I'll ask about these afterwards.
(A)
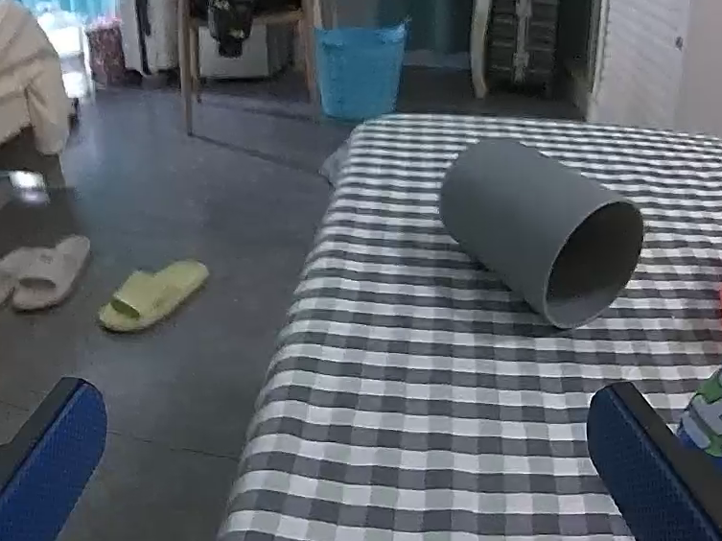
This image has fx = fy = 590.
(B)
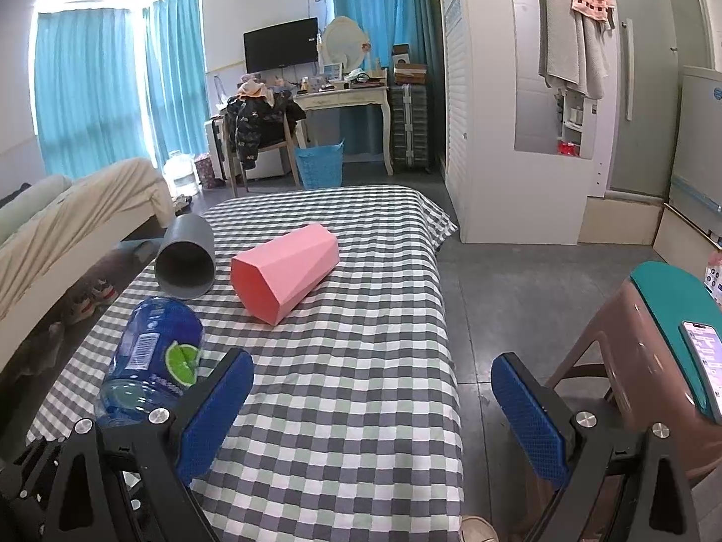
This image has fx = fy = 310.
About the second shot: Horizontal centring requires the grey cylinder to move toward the right.
